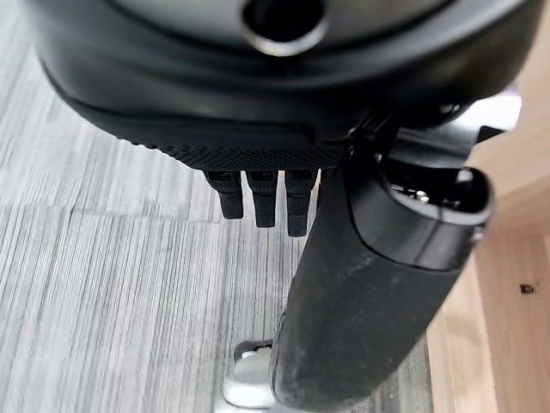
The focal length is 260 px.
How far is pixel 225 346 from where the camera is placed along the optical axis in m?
0.552

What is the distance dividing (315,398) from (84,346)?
611 mm

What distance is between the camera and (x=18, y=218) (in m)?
0.548

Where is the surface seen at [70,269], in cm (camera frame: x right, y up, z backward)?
(-44.8, -10.8, -53.9)

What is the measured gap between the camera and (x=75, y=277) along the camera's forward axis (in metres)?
0.537

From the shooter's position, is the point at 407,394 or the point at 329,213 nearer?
the point at 329,213

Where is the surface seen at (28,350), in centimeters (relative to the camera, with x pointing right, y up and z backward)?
(-49.0, -25.3, -48.8)

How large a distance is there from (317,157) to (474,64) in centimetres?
4.2

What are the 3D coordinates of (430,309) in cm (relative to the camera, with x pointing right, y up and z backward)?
(3.6, -2.3, -6.5)

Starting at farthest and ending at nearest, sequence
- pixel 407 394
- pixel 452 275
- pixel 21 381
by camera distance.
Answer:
pixel 407 394 > pixel 21 381 > pixel 452 275

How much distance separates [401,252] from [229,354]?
23.04 inches

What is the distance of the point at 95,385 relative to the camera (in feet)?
1.618

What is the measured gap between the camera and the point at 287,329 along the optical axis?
9.0 centimetres

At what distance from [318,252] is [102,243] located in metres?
0.638

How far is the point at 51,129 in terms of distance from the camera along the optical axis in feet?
1.996

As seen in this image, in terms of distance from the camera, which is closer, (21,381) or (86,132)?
(21,381)

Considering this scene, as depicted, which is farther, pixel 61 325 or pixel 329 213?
pixel 61 325

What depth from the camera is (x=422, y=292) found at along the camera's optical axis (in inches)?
2.42

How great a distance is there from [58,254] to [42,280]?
5.7cm

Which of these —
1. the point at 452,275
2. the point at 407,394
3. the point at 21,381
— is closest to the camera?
the point at 452,275

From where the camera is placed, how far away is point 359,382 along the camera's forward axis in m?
0.081

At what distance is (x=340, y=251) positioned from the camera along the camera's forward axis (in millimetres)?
65

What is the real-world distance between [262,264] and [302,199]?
0.474 metres
